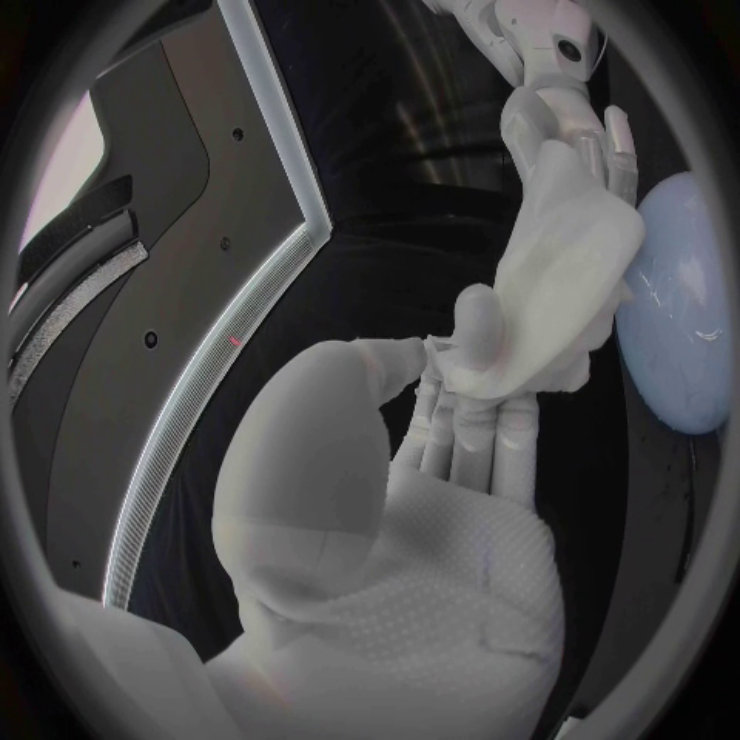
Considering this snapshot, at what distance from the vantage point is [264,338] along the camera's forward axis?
1151mm

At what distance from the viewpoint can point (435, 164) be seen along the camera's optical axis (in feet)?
2.965

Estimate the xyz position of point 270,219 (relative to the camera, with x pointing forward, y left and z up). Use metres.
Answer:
(1.107, 0.644, 0.775)

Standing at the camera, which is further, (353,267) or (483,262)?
(353,267)

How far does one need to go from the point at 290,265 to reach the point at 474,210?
47.20 inches

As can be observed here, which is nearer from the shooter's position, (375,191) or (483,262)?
(483,262)

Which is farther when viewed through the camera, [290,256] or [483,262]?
[290,256]

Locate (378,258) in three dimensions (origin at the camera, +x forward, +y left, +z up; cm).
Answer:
(115.6, -3.9, 53.3)

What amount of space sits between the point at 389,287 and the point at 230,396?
38.89 inches

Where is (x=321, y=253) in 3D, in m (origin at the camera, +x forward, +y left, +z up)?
(1.423, 0.371, 0.698)

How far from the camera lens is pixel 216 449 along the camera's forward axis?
0.878 metres

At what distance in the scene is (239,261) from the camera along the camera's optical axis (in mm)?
1030

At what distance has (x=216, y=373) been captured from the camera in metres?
1.067

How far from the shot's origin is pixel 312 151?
1155mm

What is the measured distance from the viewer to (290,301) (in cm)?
124.2

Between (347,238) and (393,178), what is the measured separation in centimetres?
48.6

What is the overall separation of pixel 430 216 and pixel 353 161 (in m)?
0.583

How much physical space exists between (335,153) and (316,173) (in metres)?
0.216

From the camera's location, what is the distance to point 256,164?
90.9 centimetres

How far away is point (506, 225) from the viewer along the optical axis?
895 millimetres

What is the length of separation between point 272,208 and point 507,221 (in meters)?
1.401
